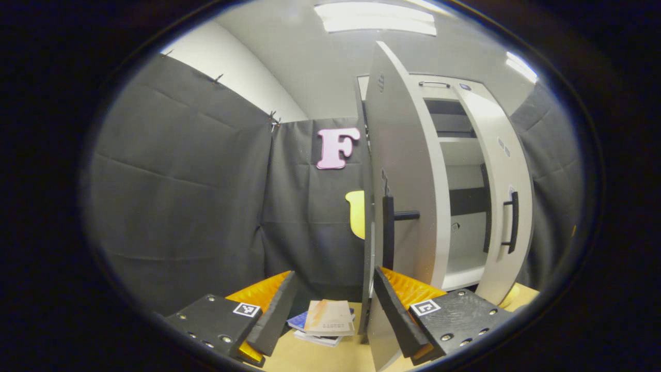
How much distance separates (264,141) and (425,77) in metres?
1.063

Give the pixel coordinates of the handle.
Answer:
(387, 232)

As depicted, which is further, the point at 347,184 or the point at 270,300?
the point at 347,184

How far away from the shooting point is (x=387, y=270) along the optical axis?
0.420 feet

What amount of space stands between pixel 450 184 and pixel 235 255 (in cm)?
107.9

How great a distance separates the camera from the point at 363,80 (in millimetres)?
436

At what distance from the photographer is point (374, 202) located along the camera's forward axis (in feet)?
1.236

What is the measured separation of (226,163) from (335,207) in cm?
66.5

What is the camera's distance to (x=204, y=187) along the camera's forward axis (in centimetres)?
61.9

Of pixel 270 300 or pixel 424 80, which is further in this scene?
pixel 424 80

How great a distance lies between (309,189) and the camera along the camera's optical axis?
95.4 centimetres

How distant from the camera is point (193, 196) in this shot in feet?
1.816

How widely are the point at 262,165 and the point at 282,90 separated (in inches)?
69.08

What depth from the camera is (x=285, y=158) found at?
105.3 centimetres

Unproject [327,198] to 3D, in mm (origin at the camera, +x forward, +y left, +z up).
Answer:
(915, 17, -64)

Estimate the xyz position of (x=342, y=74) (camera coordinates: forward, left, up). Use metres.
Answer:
(1.747, -0.155, 1.764)

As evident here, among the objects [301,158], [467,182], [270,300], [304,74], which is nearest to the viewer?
[270,300]

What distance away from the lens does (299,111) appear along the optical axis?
251.0cm
